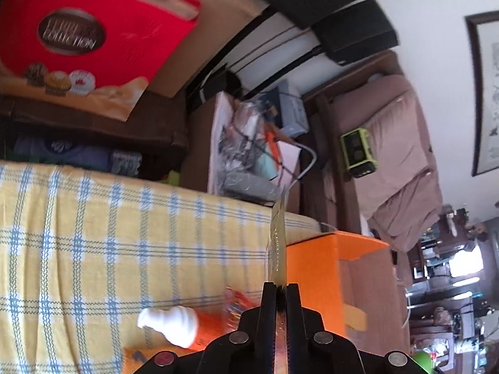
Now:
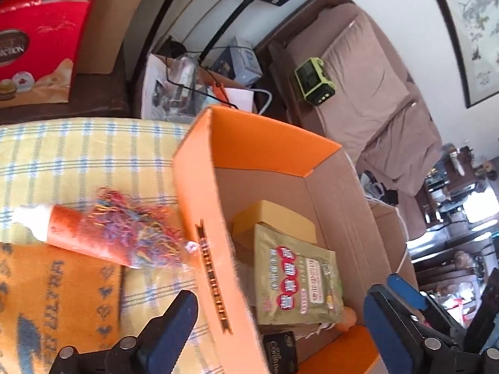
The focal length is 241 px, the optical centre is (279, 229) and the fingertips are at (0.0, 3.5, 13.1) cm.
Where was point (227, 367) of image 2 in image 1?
out of view
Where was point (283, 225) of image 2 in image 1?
[353, 321]
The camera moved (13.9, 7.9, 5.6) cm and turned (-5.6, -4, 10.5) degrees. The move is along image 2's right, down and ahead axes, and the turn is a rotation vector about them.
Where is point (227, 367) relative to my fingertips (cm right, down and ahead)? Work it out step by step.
Same point in image 1: out of view, so can't triangulate
Depth ≈ 20.4 cm
Right of the camera ≈ -5.1 cm
Down from the camera ≈ 13.5 cm
From the fingertips = (right, down, depth) − fingertips = (-5.1, 13.5, 20.4) − (0.0, 3.5, 13.1) = (-5.1, 10.0, 7.3) cm
If I closed now, would that point be between the fingertips? no
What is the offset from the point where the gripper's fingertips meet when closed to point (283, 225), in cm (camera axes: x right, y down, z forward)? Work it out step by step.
Same point in image 1: (353, 321)
Lens distortion: too large to triangulate
Depth ≈ 24.9 cm
Right of the camera = (x − centre x) × depth ÷ focal length = (283 − 279) × 24.9 ÷ 241 = 0.4 cm
Down from the camera = (y − centre y) × depth ÷ focal length = (225 − 229) × 24.9 ÷ 241 = -0.4 cm
From the fingertips = (right, down, depth) − fingertips = (0.4, -0.4, 24.9) − (0.0, 3.5, 13.1) = (0.4, -3.9, 11.8) cm
If I closed now, would that point be between the fingertips? no
